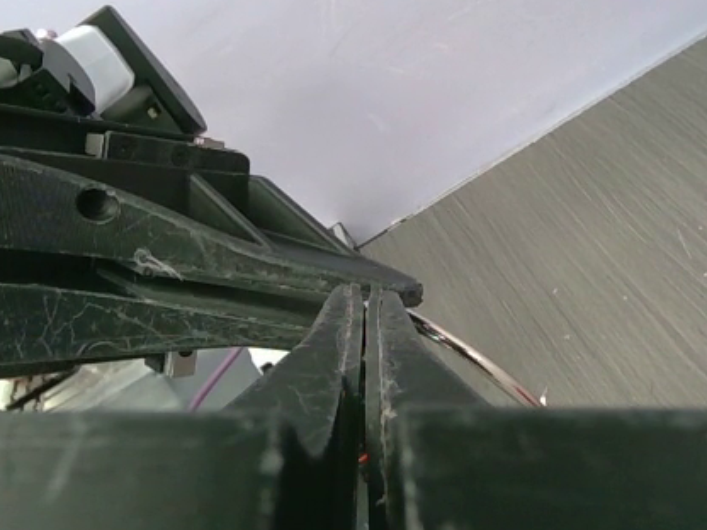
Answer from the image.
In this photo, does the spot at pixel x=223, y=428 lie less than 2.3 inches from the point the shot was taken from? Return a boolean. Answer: True
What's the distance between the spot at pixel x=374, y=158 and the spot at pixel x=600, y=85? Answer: 12.6 inches.
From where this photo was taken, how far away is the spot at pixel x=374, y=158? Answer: 33.9 inches.
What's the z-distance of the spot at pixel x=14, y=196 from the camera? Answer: 6.0 inches.
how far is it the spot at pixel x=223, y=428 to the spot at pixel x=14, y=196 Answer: 5.4 inches.
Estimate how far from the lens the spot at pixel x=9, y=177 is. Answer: 6.0 inches.
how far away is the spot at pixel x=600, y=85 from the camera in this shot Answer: 34.2 inches.
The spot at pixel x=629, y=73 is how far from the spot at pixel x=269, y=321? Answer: 33.0 inches.
